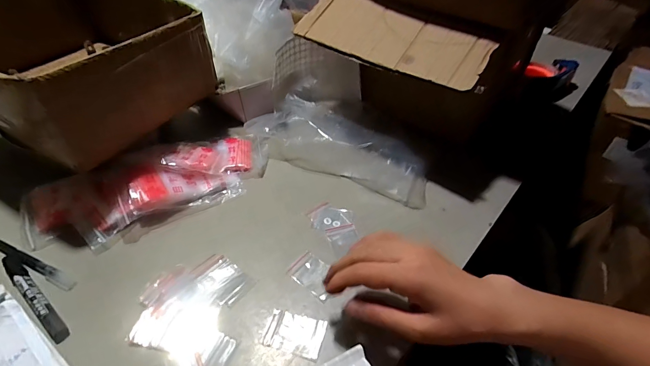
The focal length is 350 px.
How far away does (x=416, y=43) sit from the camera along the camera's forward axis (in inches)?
18.56

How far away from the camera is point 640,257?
52.3 centimetres

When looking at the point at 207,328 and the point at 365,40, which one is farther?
the point at 365,40

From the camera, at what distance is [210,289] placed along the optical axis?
0.395 meters

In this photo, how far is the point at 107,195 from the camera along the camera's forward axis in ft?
1.507

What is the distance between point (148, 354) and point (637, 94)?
1.155m

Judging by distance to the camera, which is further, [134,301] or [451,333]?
[134,301]

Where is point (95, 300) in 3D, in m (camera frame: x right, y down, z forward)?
(-0.252, 0.129, 0.384)

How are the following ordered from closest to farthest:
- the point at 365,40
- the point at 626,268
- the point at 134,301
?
1. the point at 134,301
2. the point at 365,40
3. the point at 626,268

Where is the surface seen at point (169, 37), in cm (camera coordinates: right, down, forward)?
(-19.3, -18.0, 43.4)

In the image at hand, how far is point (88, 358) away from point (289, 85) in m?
0.481

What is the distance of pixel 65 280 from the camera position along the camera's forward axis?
1.301 feet

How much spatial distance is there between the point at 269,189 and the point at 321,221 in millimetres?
96

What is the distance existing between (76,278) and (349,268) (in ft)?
1.054

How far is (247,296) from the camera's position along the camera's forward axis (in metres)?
0.390

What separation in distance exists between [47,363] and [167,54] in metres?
0.357

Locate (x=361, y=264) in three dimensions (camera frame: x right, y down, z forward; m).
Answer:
(0.032, 0.072, 0.308)

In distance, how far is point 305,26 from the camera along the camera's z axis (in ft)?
1.735

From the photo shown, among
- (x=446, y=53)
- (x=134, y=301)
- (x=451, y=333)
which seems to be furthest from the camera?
(x=446, y=53)

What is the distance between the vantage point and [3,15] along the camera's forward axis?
1.727ft

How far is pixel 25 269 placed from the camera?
15.68 inches

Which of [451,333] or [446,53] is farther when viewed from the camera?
[446,53]

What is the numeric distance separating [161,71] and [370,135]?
0.300m
